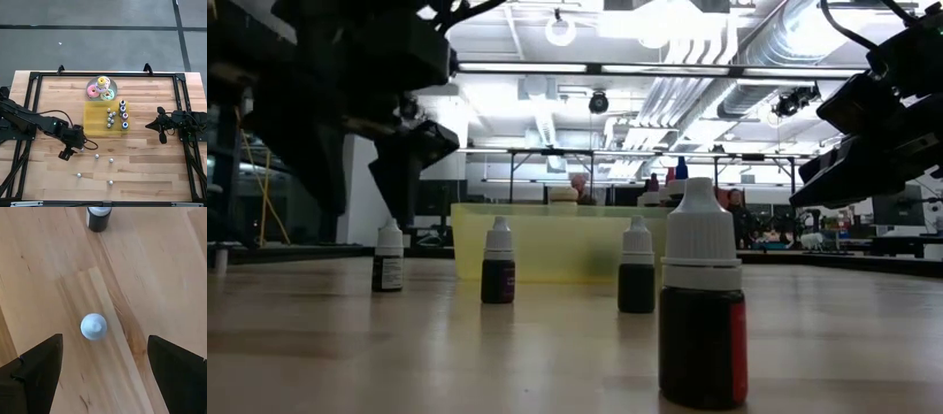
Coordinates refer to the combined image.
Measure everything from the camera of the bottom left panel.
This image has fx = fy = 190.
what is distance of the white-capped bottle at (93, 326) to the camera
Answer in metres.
0.112 metres from the camera.
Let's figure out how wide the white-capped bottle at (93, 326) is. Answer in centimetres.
About 1.7 centimetres across.
